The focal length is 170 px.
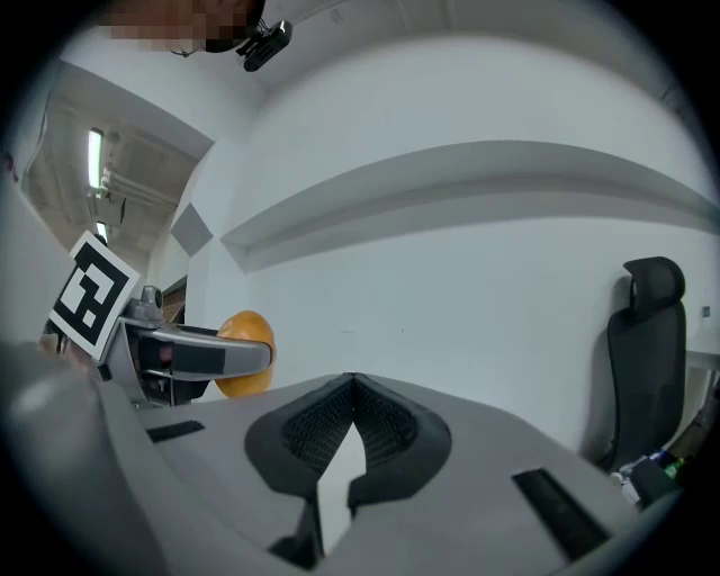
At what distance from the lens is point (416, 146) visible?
1.133 feet

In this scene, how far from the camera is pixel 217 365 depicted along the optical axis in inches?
3.96

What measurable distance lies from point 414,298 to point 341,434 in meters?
0.41

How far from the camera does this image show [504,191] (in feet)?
1.26

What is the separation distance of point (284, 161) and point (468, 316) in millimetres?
821

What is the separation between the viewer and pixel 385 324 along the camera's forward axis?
0.48 metres

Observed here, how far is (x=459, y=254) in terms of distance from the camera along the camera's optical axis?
16.74 inches

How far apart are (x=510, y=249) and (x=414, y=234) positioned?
0.907 ft

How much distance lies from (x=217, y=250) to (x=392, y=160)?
2.710 feet

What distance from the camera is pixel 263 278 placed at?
0.71 m

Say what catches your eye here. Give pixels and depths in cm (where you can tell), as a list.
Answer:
- food (249, 325): 15.1 cm
- black office chair (647, 339)

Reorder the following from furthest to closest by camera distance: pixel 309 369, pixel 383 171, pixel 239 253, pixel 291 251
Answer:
pixel 239 253 → pixel 291 251 → pixel 309 369 → pixel 383 171

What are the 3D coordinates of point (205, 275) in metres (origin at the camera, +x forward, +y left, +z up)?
(0.626, 0.710, 0.058)

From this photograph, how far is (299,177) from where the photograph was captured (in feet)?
1.59

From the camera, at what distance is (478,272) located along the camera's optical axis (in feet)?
1.31

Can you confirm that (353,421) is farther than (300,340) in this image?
No

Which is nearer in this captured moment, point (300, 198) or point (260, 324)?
point (260, 324)

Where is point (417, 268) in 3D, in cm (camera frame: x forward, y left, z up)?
(46.6, -16.6, 5.5)
